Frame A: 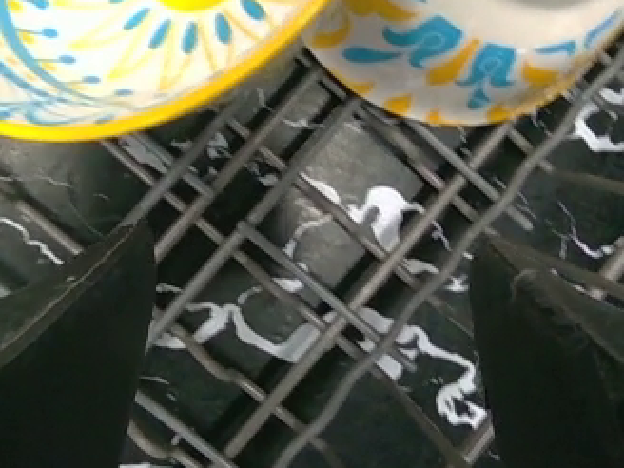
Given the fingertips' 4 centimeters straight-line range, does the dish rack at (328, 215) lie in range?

No.

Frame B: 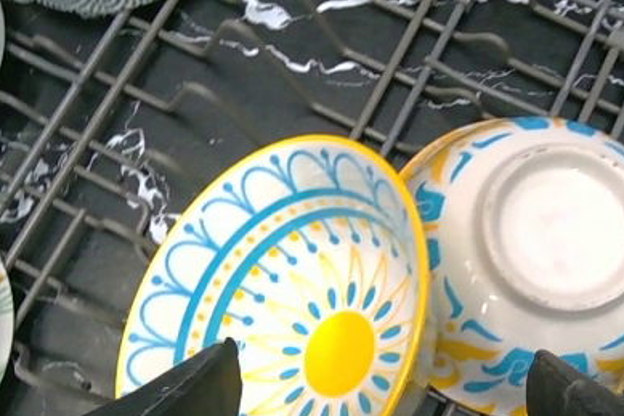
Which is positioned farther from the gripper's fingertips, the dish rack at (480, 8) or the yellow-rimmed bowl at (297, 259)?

The dish rack.

